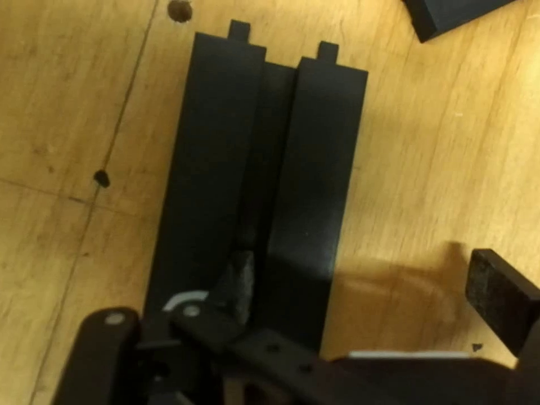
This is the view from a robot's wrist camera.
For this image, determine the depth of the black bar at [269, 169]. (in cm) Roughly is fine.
16 centimeters
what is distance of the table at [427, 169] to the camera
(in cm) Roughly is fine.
17 centimeters
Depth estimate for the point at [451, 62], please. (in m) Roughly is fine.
0.17 meters
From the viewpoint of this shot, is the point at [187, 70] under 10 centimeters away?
no
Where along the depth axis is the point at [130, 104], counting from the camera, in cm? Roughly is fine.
16 centimeters
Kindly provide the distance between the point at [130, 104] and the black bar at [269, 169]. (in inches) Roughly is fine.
2 inches
